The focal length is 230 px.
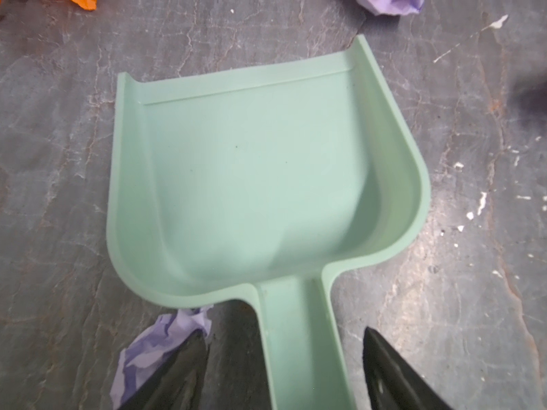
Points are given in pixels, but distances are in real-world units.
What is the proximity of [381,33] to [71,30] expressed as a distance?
20.5cm

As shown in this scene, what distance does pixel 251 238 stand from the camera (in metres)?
0.123

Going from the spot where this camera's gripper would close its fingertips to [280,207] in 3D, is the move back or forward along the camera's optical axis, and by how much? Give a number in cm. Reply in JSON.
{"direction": "forward", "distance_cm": 3.3}

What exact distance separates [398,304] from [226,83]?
15.3 centimetres

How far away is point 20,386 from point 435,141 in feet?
0.799

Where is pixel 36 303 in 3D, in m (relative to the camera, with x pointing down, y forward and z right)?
(0.046, 0.121, -0.118)

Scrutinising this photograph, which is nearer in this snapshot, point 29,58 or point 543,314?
point 543,314

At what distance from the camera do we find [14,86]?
15.1cm

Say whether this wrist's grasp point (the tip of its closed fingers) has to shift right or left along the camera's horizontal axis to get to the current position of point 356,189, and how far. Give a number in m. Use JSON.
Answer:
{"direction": "right", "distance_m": 0.042}

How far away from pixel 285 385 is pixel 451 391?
0.086 metres

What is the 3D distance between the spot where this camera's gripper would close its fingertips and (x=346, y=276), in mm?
45

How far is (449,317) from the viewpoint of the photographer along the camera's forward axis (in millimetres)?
110

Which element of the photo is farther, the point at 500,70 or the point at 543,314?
the point at 500,70

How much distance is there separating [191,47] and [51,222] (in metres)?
0.126

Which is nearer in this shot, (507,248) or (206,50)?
(507,248)

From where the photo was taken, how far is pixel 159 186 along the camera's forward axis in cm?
13.2

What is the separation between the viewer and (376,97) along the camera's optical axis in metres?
0.125

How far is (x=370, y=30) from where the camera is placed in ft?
0.498

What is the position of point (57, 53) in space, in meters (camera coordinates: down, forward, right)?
(-0.090, 0.156, -0.138)

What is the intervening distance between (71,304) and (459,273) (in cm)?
19.9

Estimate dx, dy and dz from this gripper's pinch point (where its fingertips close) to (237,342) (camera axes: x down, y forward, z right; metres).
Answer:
(0.010, 0.019, -0.022)

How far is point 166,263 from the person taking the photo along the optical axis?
0.400 ft

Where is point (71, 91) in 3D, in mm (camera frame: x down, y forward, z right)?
(-65, 149, -123)

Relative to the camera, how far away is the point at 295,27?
0.506 feet

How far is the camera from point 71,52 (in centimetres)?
15.6
